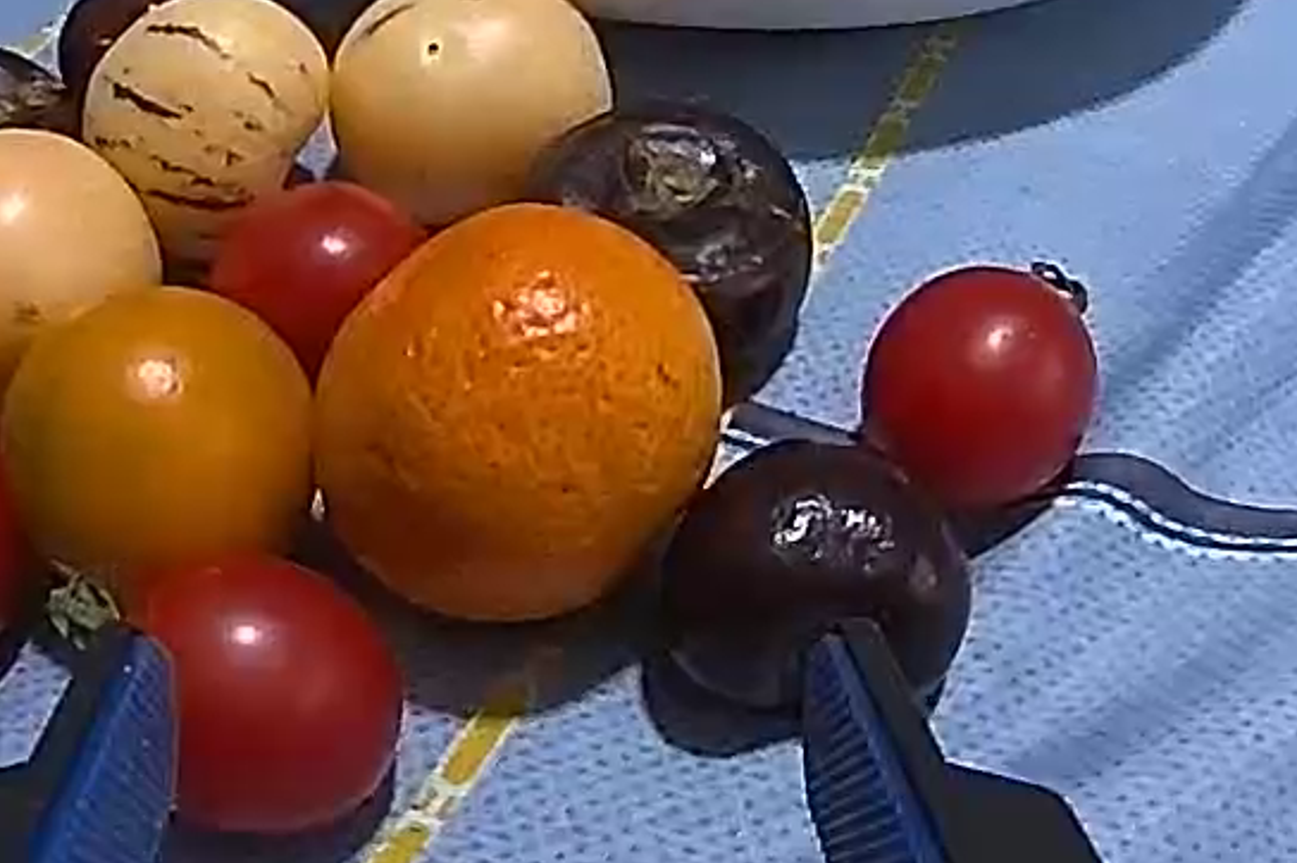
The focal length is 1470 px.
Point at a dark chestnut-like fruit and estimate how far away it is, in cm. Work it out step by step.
Pixel: (811, 568)
Edges: (656, 619), (950, 538)
Size in the image = √((950 - 656)² + (619 - 538)²) = 305 px
Actual size ≈ 3.2 cm
Depth = focal length × actual size / size in the image = 1470 × 3.2 / 305 = 15.4 cm
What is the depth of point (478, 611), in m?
0.153
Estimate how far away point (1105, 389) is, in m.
0.187
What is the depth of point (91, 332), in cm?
16.3
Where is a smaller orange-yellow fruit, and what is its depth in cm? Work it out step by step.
Pixel: (160, 442)
Edges: (18, 498), (306, 377)
Size in the image = √((306 - 18)² + (498 - 377)²) = 312 px
Actual size ≈ 3.6 cm
Depth = focal length × actual size / size in the image = 1470 × 3.6 / 312 = 17.0 cm
